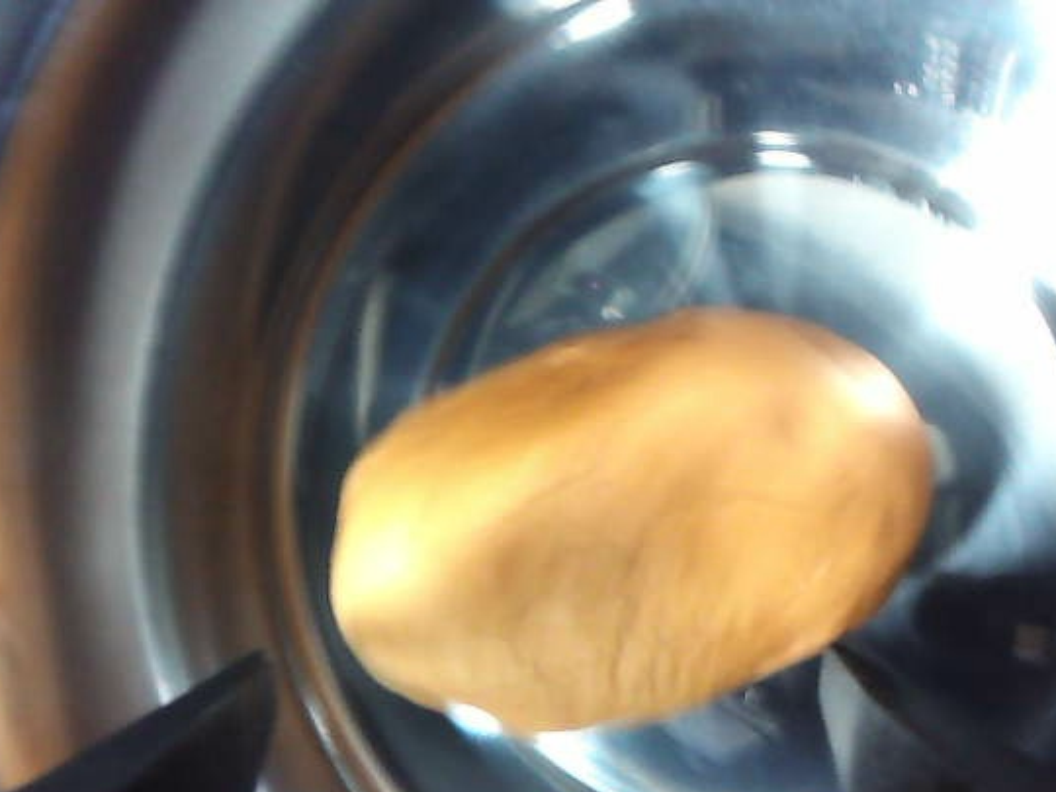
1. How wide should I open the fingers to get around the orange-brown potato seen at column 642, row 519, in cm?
roughly 5.3 centimeters
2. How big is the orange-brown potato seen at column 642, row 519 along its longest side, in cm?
Best guess, 8.8 centimeters.
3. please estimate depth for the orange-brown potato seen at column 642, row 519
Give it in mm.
About 110 millimeters from the camera.
